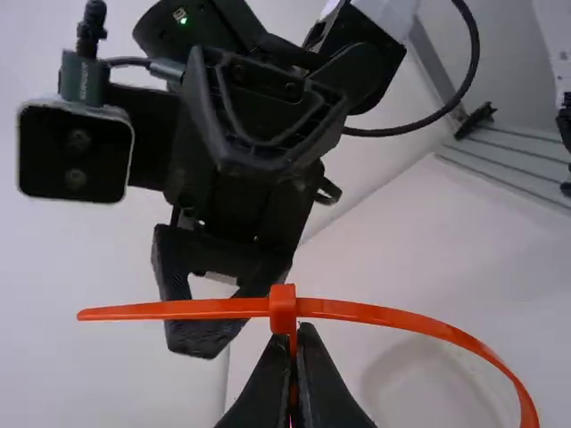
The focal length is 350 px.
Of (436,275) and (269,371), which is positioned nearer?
(269,371)

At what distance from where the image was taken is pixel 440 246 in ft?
2.085

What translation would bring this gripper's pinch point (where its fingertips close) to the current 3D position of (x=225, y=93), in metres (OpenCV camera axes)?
(-0.023, -0.075, 0.019)

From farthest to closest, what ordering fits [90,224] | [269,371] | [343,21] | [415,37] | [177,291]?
[415,37], [90,224], [343,21], [177,291], [269,371]

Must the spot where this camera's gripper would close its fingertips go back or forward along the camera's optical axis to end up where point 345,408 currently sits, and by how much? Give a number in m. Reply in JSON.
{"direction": "back", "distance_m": 0.039}

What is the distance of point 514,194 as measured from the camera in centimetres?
61.4

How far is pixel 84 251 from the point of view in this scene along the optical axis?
657 mm

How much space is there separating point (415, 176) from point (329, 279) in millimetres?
353

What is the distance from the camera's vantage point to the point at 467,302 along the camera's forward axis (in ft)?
1.663

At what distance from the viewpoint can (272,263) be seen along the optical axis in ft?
0.556

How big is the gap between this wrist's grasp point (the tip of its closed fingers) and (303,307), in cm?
2.1

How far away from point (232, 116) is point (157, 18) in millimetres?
149

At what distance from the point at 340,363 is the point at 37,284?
493 mm

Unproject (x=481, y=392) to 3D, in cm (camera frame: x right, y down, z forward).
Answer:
(21.9, 20.4, 40.1)

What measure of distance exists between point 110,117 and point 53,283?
53.4 centimetres

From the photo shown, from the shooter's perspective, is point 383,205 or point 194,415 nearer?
point 194,415

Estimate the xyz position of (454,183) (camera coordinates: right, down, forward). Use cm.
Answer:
(35.3, -7.5, 76.0)

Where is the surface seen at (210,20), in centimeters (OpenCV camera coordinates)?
(-5.1, -12.1, 21.4)

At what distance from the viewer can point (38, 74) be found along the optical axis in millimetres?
782

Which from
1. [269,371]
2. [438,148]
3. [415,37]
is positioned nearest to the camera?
[269,371]

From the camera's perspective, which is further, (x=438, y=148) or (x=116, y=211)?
(x=438, y=148)

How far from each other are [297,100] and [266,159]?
0.059 m

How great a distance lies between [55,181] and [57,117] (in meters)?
0.028

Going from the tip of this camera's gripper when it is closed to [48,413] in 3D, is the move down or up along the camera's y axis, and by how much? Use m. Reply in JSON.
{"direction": "down", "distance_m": 0.210}

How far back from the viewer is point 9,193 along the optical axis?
603 millimetres

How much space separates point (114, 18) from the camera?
0.756 m

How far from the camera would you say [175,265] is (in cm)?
14.0
